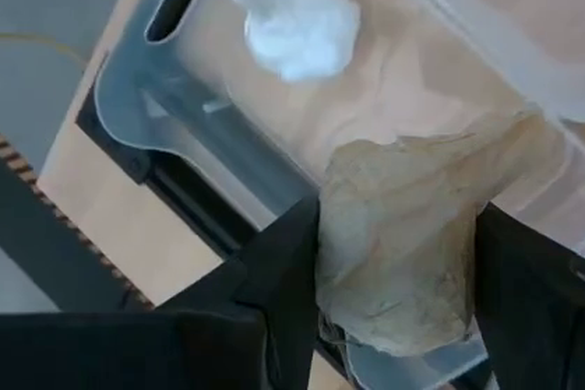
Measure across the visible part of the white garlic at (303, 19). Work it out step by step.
Real size ≈ 5.4 cm
Edge pixels: (244, 39), (356, 2)
Size in the image = √((356 - 244)² + (39 - 2)²) = 118 px
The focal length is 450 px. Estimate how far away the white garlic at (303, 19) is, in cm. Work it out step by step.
Depth = focal length × real size / size in the image = 450 × 5.4 / 118 = 20.6 cm
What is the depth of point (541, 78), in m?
0.213
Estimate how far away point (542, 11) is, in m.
0.205
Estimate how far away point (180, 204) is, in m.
0.282
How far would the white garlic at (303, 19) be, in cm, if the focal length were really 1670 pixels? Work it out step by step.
Depth = focal length × real size / size in the image = 1670 × 5.4 / 118 = 76.4 cm
